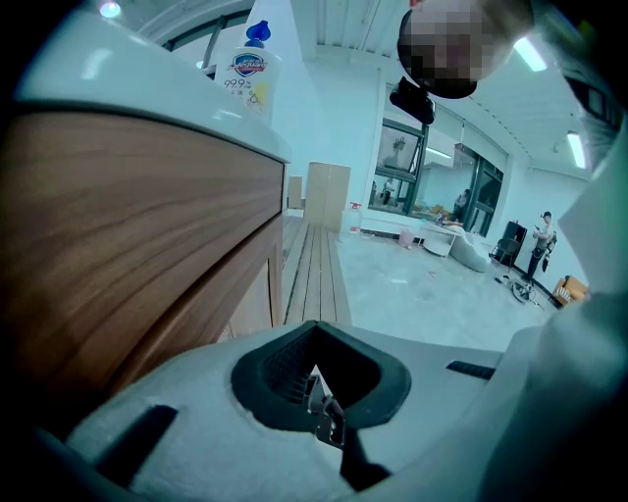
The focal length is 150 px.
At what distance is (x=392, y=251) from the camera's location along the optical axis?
6.122ft

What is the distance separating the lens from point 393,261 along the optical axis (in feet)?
5.27

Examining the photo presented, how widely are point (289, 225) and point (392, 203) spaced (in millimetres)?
1906

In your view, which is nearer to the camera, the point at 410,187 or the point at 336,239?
the point at 336,239

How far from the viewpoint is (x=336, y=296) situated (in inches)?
34.79

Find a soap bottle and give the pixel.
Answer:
(248,74)

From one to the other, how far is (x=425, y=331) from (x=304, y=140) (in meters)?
2.50

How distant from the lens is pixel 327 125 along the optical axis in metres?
1.74

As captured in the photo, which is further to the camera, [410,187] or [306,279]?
[410,187]

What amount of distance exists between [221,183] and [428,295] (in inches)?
60.48

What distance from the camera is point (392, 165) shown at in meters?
2.13

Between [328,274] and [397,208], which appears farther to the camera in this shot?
[397,208]

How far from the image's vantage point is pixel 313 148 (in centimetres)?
188.9

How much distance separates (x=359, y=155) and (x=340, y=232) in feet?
3.91

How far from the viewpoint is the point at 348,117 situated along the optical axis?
1.68m

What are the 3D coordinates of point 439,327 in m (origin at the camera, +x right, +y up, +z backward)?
(0.865, -0.553, -0.772)

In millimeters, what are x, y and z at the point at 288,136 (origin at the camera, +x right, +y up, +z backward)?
(-357, 1602, -1818)

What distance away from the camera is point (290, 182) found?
81.39 inches
